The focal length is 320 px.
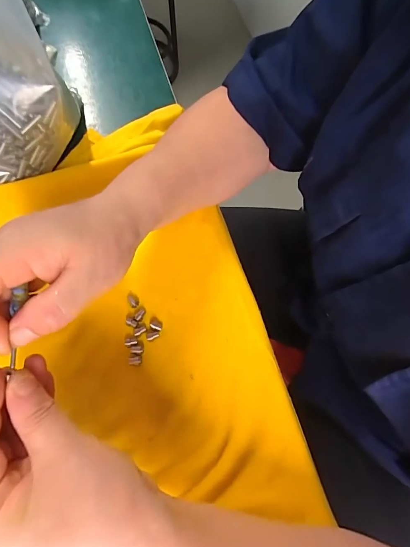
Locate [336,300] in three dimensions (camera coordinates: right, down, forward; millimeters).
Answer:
(109, 21, 285)

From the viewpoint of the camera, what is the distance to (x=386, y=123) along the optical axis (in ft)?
0.659

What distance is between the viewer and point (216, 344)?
0.888ft

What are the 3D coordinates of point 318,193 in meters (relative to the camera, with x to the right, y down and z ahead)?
(0.092, -0.066, 0.268)

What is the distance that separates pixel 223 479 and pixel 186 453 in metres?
0.030

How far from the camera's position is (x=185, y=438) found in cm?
24.6

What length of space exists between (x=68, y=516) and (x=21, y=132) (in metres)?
0.251

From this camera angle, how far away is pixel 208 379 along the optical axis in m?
0.261

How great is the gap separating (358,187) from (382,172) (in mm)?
22

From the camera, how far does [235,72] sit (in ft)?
0.917

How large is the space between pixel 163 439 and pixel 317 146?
24.9 cm

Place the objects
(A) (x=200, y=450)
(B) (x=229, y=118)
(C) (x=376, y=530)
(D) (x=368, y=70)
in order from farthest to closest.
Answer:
(C) (x=376, y=530) > (B) (x=229, y=118) > (A) (x=200, y=450) > (D) (x=368, y=70)

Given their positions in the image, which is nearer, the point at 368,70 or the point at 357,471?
the point at 368,70

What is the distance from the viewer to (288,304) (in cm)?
43.1

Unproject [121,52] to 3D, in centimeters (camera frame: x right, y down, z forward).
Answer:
(-10.4, -27.5, 37.4)

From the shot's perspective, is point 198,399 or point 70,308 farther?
point 198,399

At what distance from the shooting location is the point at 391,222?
0.218 meters

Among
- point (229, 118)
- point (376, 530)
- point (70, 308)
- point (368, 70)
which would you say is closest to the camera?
point (70, 308)

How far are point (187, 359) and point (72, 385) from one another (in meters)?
0.088

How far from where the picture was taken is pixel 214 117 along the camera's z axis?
267 millimetres

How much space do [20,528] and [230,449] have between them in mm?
143

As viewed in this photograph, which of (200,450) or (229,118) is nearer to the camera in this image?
(200,450)

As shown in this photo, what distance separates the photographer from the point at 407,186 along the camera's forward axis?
199 mm
